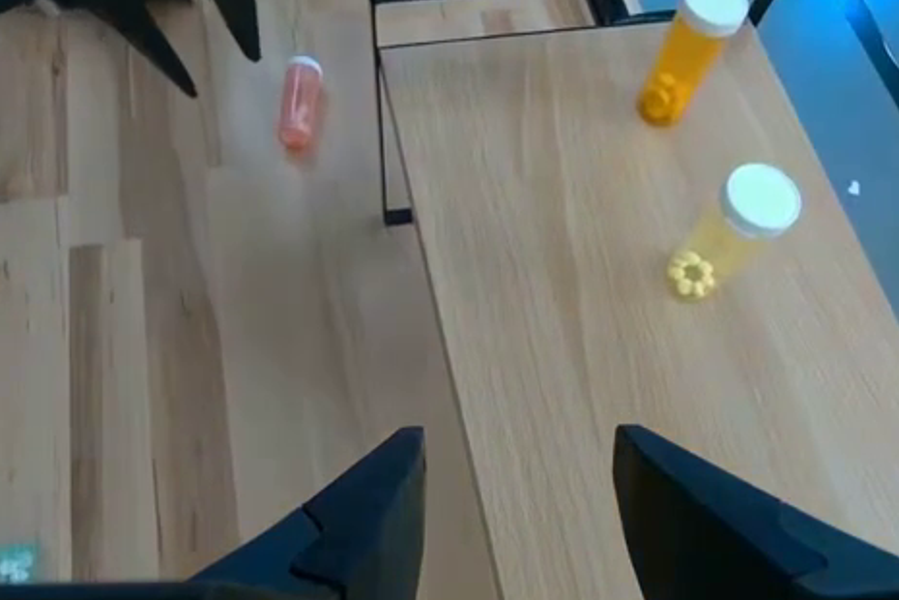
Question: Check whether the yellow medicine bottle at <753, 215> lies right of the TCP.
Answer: yes

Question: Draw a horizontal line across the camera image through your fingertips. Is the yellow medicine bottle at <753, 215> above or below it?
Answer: above

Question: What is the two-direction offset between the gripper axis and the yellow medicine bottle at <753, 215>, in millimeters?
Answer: right: 83 mm / up: 22 mm

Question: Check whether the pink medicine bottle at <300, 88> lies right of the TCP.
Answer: no

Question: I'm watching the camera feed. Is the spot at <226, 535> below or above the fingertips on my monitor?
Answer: below

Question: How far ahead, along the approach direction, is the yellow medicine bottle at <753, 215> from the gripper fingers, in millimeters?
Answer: 115 mm

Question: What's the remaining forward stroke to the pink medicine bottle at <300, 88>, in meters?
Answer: 0.388 m

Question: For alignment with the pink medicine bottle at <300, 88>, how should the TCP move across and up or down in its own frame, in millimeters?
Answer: left: 134 mm / up: 70 mm

